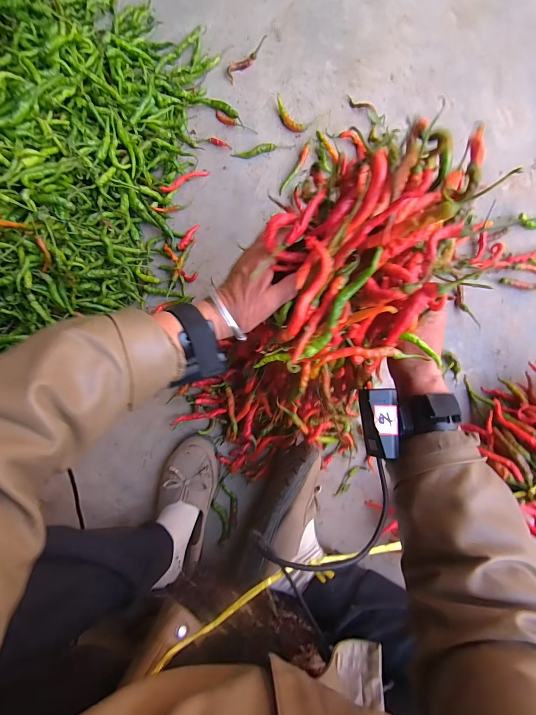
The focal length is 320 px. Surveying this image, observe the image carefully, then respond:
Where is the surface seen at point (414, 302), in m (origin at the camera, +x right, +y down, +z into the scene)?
(0.124, -0.047, 0.270)

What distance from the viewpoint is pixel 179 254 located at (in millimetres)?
577

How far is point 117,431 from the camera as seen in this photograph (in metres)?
0.531

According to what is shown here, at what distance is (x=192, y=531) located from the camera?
0.484 meters

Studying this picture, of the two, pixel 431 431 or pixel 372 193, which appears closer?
pixel 372 193

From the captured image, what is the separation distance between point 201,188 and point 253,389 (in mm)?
396

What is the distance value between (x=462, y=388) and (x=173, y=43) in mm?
834

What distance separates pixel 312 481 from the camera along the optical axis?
0.464 m

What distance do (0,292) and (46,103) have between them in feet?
0.987

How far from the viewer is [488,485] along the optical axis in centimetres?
27.8

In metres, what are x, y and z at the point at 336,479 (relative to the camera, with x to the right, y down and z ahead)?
(0.114, 0.204, 0.533)

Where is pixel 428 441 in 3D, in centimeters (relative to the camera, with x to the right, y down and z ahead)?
(15.2, 7.9, 30.1)

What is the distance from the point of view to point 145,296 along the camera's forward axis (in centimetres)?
57.0

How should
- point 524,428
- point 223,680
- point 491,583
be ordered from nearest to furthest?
1. point 223,680
2. point 491,583
3. point 524,428

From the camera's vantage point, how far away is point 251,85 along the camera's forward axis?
60.7 cm

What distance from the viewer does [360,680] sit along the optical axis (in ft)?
1.095

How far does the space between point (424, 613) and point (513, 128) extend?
2.556 ft

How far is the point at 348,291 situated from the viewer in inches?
10.93

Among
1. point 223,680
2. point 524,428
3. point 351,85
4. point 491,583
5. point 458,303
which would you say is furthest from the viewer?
point 351,85

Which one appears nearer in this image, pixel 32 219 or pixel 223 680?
pixel 223 680

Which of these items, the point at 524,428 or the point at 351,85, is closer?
the point at 524,428

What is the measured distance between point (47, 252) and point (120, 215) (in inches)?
5.75

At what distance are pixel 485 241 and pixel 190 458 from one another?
2.031 ft
